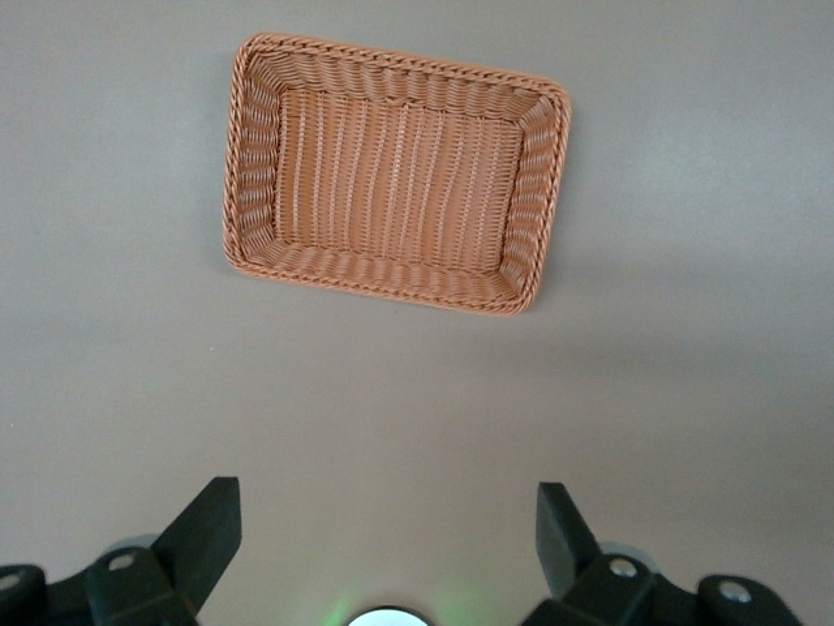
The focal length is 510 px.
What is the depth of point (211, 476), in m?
0.667
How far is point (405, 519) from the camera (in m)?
0.675
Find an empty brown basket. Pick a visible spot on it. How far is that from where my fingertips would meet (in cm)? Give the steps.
Where the fingertips would meet: at (389, 509), depth ≈ 16.4 cm
Empty brown basket: at (246, 168), depth ≈ 54.2 cm
Ahead = object depth - fingertip depth = 54.2 - 16.4 = 37.8 cm
Right of the fingertips ≈ -17.7 cm
Down from the fingertips ≈ -22.3 cm
Distance = √(ahead² + right² + down²) = √(37.8² + (-17.7)² + (-22.3)²) = 47.3 cm
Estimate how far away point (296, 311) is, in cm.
61.7
